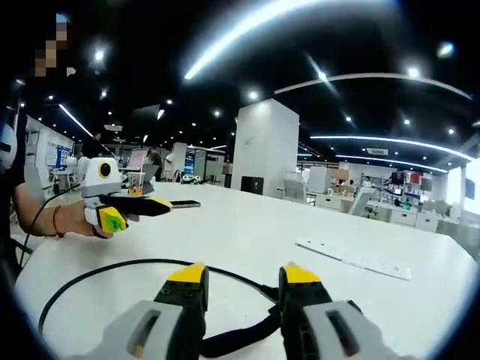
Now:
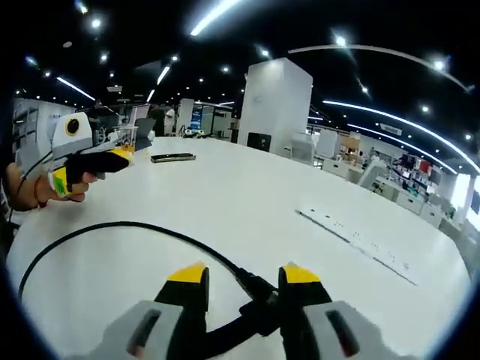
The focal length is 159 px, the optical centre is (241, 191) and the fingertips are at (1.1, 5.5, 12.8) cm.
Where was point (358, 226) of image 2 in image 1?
[349, 247]
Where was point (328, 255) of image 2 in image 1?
[326, 271]
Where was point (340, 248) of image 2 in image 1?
[335, 267]
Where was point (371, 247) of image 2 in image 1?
[362, 260]
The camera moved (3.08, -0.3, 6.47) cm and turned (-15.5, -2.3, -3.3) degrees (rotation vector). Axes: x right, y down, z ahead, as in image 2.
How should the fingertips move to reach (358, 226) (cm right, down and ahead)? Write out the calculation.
Same point in image 1: (349, 247)
Lens distortion: too large to triangulate
Estimated depth ≈ 25.9 cm
Right of the camera ≈ 24.4 cm
Down from the camera ≈ 7.1 cm
Offset = (right, down, depth) − fingertips = (24.4, 7.1, 25.9) − (1.1, 5.5, 12.8) = (23.3, 1.6, 13.1) cm
Between the fingers? no
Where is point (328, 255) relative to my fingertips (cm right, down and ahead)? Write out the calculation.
Same point in image 1: (326, 271)
Lens distortion: too large to triangulate
Estimated depth ≈ 17.8 cm
Right of the camera ≈ 11.7 cm
Down from the camera ≈ 8.6 cm
Offset = (right, down, depth) − fingertips = (11.7, 8.6, 17.8) − (1.1, 5.5, 12.8) = (10.6, 3.1, 5.0) cm
Between the fingers? no
